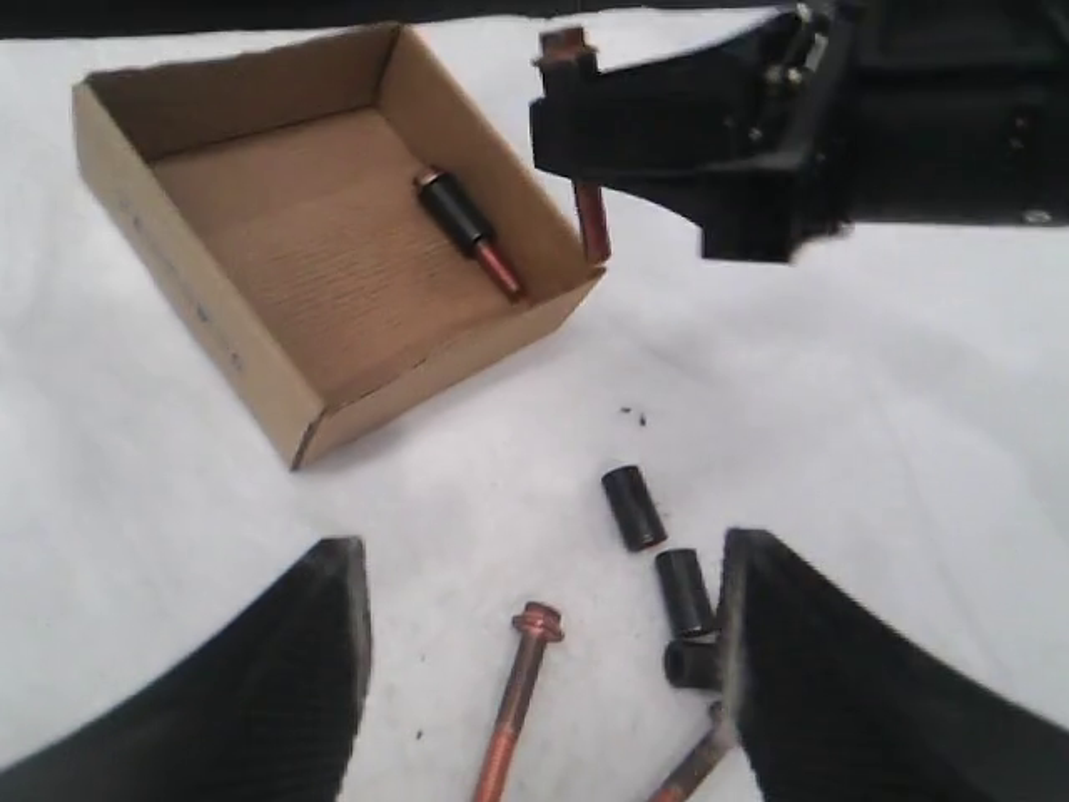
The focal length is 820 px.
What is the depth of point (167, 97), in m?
0.324
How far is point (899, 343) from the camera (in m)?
0.494
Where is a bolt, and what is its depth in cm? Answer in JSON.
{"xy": [515, 704], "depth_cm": 29.0}
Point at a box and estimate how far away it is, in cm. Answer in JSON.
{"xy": [186, 269], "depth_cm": 28.8}
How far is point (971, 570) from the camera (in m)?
0.424
